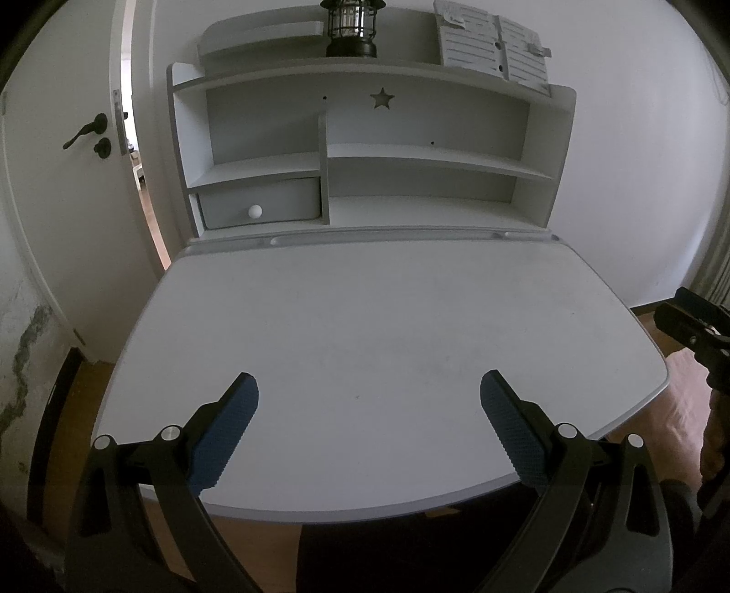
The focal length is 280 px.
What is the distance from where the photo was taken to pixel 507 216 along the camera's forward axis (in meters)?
0.567

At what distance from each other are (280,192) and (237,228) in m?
0.108

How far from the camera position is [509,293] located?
359 millimetres

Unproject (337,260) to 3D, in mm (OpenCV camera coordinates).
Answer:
(-43, -52, 403)

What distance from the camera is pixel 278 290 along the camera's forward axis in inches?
13.67

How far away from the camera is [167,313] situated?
30.6 cm

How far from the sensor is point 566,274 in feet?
1.322

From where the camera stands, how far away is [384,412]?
0.752 feet

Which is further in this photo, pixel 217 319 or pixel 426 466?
pixel 217 319

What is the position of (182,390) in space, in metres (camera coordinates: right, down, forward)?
(-0.186, 0.095, 0.226)

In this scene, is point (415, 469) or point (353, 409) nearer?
point (415, 469)

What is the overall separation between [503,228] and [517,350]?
0.321 meters

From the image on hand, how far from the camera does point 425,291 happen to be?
355 millimetres

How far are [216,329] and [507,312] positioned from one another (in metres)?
0.357

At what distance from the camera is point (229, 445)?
0.076 m

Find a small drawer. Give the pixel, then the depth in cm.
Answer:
[260,207], 45.1 cm

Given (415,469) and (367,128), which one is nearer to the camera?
(415,469)

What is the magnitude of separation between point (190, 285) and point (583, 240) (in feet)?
3.721

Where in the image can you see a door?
(59, 150)

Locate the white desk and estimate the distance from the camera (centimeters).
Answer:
(365, 319), 31.5 centimeters
